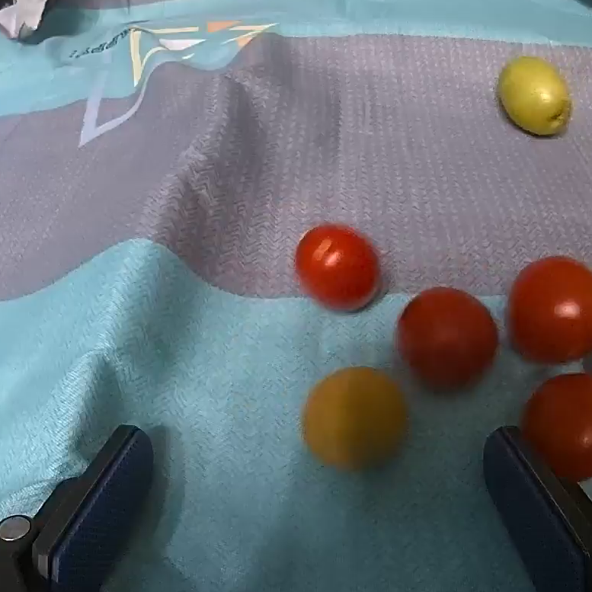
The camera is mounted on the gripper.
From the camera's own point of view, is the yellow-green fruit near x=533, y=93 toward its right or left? Right.
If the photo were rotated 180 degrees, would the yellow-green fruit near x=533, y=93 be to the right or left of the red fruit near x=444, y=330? Left.
